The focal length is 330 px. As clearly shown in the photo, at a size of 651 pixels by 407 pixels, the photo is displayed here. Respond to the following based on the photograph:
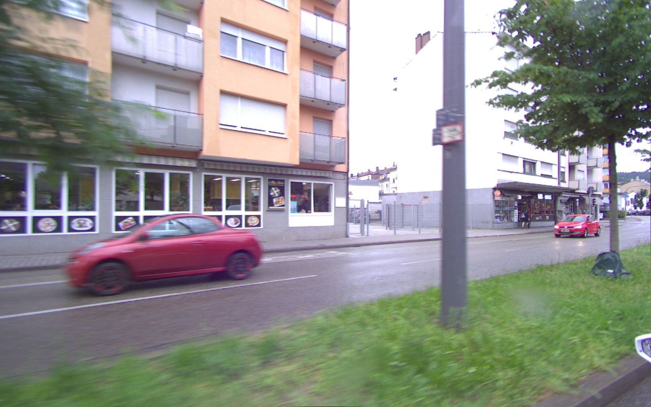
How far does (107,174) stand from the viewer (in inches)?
104

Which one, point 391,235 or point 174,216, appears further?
point 391,235

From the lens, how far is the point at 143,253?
6294mm

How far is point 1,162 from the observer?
1602mm

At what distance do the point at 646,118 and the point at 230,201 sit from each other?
19.9m

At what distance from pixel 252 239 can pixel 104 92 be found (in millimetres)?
5997

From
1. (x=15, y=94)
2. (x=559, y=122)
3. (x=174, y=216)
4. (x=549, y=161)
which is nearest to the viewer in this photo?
(x=15, y=94)

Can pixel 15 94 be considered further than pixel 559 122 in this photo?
No

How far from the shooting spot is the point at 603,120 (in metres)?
6.42

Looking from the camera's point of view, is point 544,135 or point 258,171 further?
point 258,171

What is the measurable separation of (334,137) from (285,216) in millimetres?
4885

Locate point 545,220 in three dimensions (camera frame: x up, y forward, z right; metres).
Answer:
(-1.51, 35.49, 23.11)

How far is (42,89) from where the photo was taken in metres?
1.75

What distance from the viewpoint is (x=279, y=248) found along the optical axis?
25.9 feet

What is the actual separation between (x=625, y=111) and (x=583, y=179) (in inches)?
1809

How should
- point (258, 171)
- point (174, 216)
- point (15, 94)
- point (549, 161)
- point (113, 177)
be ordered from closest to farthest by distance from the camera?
point (15, 94) → point (113, 177) → point (174, 216) → point (258, 171) → point (549, 161)

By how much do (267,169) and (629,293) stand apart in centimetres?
1366

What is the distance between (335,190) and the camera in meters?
18.8

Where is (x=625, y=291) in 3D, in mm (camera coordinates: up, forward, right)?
(-1316, 5331, 4752)

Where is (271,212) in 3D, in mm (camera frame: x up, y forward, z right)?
(-301, 16523, -2824)

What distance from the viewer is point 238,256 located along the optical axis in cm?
731

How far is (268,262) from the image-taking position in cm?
777

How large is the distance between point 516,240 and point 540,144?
10.5 meters
